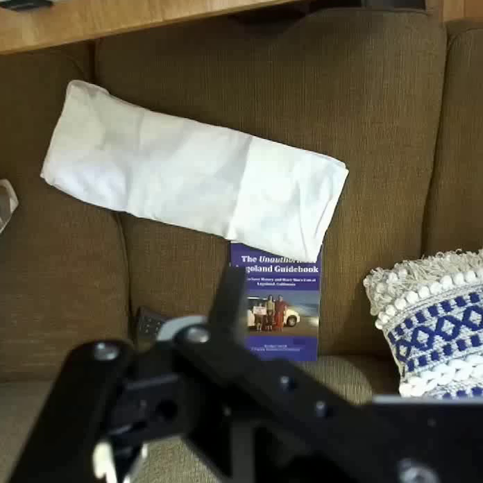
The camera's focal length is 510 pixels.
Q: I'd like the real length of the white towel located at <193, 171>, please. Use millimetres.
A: 455 mm.
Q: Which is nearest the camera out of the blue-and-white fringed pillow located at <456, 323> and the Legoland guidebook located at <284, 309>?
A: The blue-and-white fringed pillow.
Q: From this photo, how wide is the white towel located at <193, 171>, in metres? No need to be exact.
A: 0.18 m.
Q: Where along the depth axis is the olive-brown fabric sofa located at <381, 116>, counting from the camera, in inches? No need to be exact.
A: 31 in.
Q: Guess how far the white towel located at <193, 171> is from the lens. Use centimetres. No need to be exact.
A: 81 cm.
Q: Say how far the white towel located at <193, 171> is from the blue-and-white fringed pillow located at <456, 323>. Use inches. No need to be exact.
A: 18 in.
